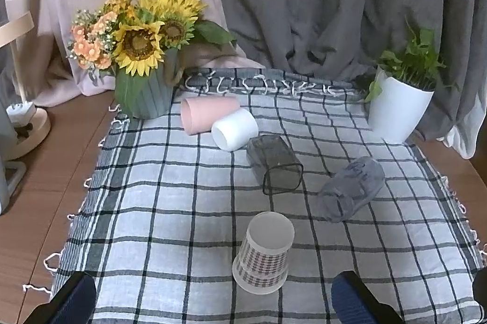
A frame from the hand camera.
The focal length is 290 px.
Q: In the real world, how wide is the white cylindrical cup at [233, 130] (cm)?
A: 8.3 centimeters
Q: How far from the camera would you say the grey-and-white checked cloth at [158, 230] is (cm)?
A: 41.2 centimeters
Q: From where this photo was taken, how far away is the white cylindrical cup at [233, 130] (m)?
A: 0.491 meters
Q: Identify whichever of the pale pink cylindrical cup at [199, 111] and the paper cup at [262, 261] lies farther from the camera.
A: the pale pink cylindrical cup
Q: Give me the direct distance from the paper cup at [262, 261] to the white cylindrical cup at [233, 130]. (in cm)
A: 26.3 centimeters
